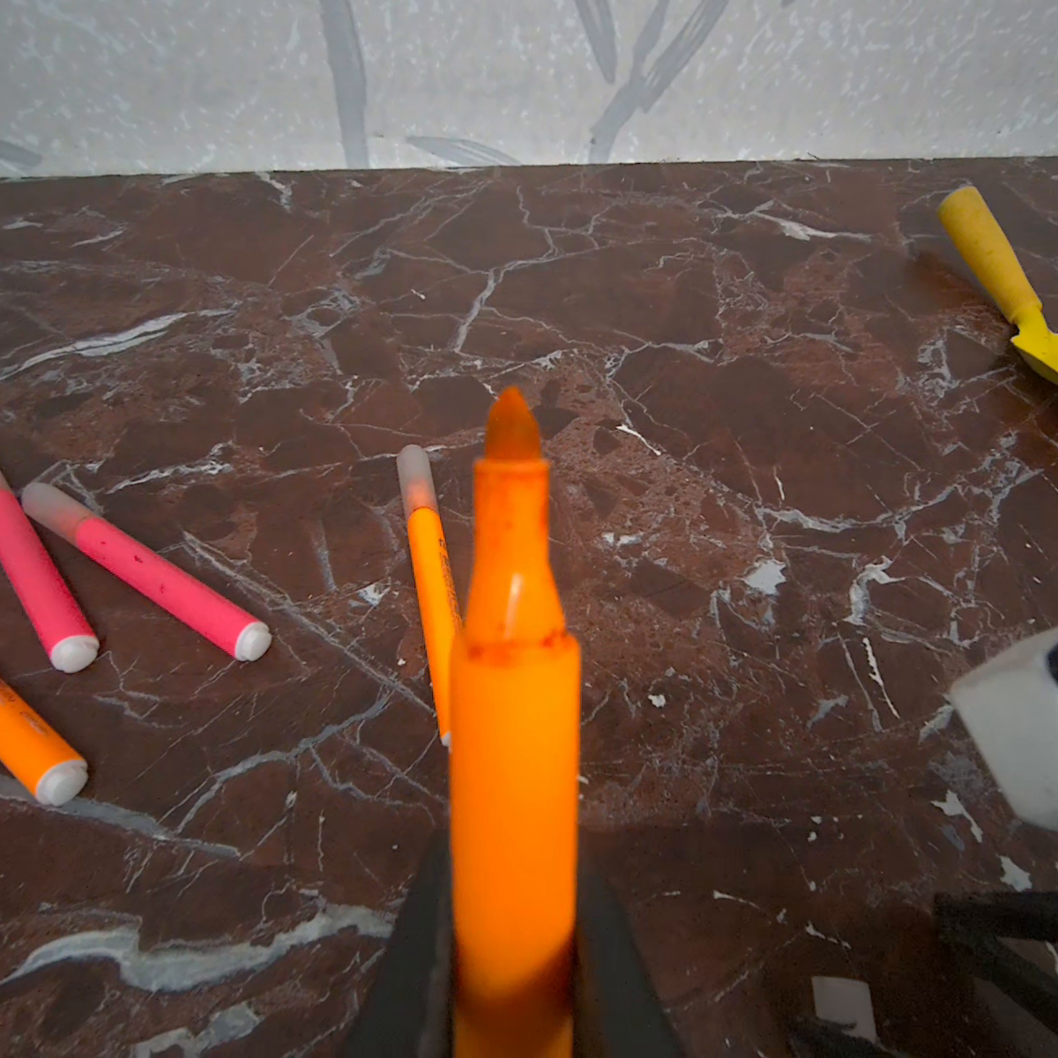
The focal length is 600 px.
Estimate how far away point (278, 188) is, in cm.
43.8
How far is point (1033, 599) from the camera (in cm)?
26.2
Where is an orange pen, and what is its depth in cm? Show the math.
Pixel: (514, 670)
Edges: (452, 723), (579, 723)
Apparent size = 579 - 452 = 127 px
Real size: about 1.4 cm
Distance = focal length * real size / apparent size = 600 * 1.4 / 127 = 6.6 cm
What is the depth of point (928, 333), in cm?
36.8
